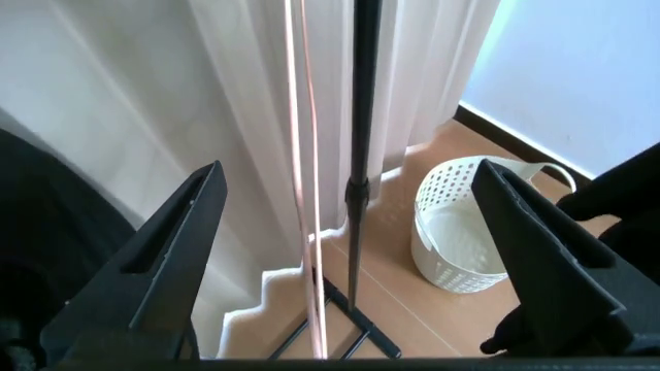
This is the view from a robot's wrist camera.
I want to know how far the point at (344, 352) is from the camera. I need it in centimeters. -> 108.9
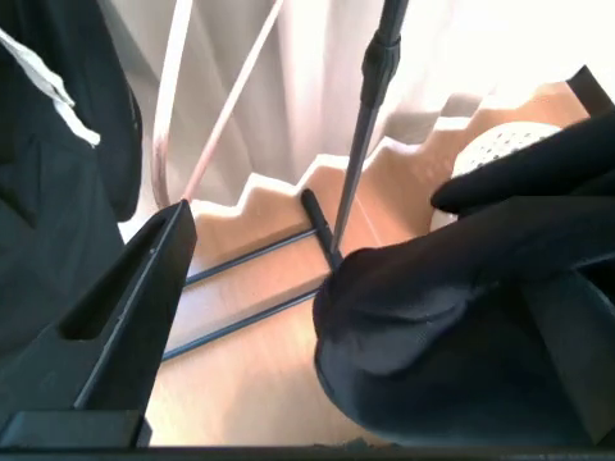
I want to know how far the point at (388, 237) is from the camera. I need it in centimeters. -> 122.2
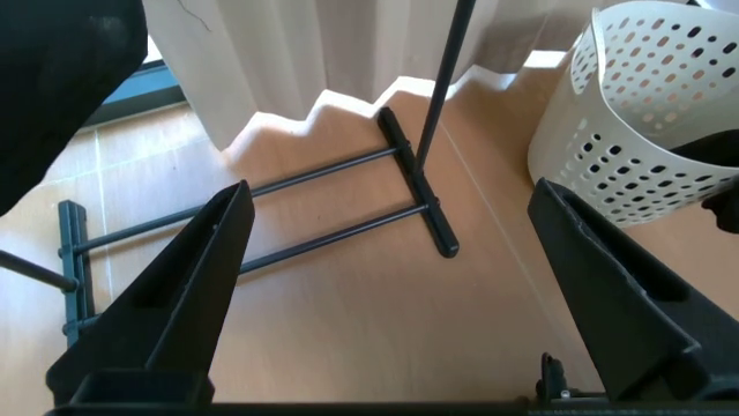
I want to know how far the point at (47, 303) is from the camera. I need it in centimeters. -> 76.6
